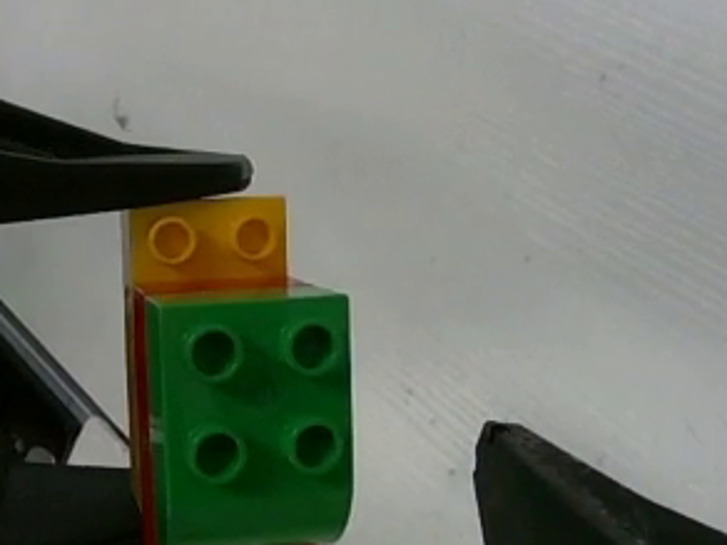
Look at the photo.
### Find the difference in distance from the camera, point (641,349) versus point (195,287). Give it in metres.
about 0.170 m

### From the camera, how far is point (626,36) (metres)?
about 0.354 m

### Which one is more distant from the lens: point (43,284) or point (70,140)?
point (43,284)

